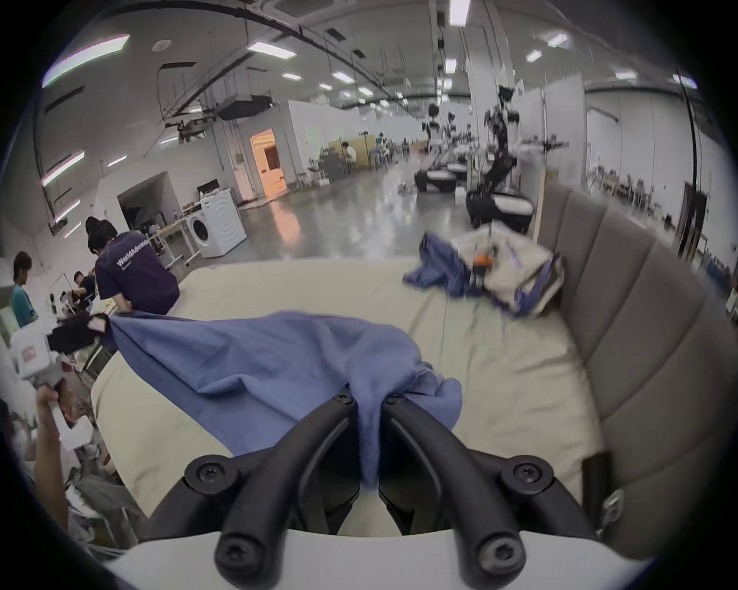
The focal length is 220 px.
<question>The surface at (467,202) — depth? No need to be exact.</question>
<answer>~2.0 metres</answer>
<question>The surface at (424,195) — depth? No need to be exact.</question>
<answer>~3.4 metres</answer>
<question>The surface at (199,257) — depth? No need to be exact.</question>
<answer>~2.9 metres</answer>
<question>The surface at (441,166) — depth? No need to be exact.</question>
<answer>~3.4 metres</answer>
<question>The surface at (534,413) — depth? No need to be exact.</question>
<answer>~0.3 metres</answer>
